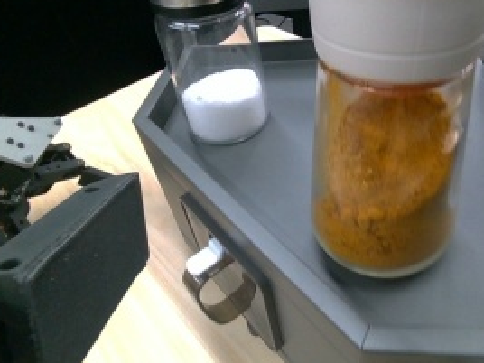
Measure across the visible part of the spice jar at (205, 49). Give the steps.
True size ≈ 5.7 cm
Opposite edges: (165, 57), (258, 39)
Size in the image = √((258 − 165)² + (57 − 39)²) = 95 px
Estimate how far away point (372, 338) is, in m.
0.14
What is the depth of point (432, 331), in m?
0.14
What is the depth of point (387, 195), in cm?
14.7
